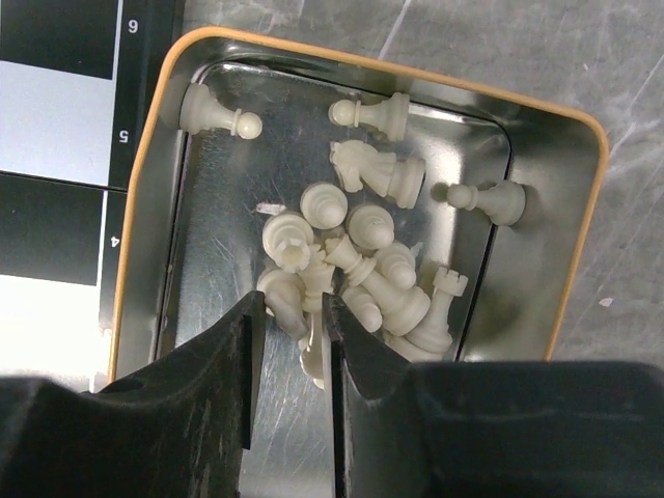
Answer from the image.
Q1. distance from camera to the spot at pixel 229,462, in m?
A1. Approximately 0.096 meters.

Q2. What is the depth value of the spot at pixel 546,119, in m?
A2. Approximately 0.127 meters.

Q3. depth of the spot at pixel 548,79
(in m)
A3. I'd say 0.166 meters.

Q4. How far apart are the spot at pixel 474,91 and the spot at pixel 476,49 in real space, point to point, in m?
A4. That's roughly 0.058 meters.

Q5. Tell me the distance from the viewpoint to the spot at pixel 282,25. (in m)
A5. About 0.148 meters from the camera.

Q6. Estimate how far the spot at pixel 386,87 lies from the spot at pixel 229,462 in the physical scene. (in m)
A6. I'd say 0.115 meters.

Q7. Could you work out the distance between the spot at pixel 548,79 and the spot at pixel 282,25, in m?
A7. 0.097 meters

